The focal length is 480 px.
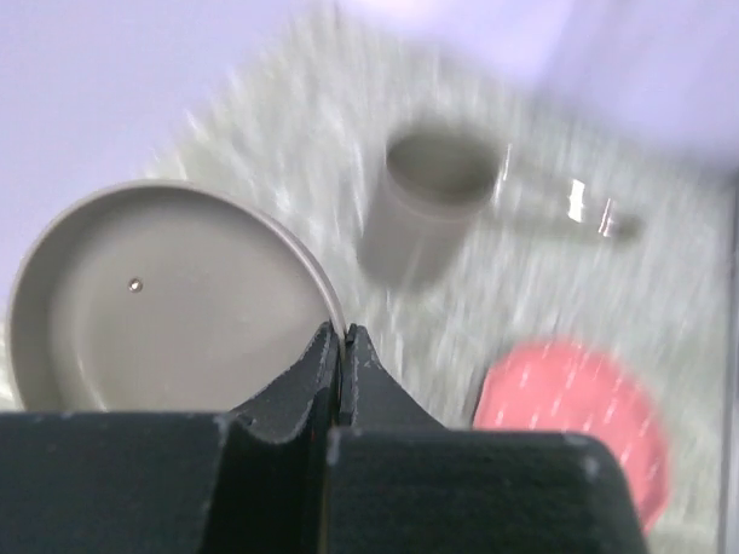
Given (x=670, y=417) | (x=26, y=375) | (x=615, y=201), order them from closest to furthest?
(x=26, y=375) < (x=670, y=417) < (x=615, y=201)

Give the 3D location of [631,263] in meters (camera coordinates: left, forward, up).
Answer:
(-0.342, 0.615, 0.018)

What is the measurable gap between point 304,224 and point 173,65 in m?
0.223

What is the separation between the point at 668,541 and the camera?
0.449 meters

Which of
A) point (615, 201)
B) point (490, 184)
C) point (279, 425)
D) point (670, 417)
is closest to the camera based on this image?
point (279, 425)

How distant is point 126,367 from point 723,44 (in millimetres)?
782

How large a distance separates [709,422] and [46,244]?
2.067 feet

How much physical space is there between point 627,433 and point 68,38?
0.633m

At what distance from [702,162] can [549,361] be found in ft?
1.589

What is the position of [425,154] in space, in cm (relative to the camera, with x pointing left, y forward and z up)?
(-5.4, 46.1, 11.9)

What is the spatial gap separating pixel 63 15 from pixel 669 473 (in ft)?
2.277

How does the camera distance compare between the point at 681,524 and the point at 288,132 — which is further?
the point at 288,132

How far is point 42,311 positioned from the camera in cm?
15.5

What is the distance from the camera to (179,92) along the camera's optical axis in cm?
54.5

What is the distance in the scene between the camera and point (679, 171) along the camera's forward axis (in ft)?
2.383

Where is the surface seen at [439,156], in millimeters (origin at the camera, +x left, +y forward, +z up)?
(-68, 462, 117)

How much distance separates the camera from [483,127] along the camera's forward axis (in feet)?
2.286

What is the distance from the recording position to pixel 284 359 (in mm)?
162

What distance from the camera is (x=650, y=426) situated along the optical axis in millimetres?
482

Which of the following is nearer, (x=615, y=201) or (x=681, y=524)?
(x=681, y=524)

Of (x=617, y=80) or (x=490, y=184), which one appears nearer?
(x=490, y=184)

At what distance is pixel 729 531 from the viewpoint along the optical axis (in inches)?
18.25

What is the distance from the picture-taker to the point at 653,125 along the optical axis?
0.726 m
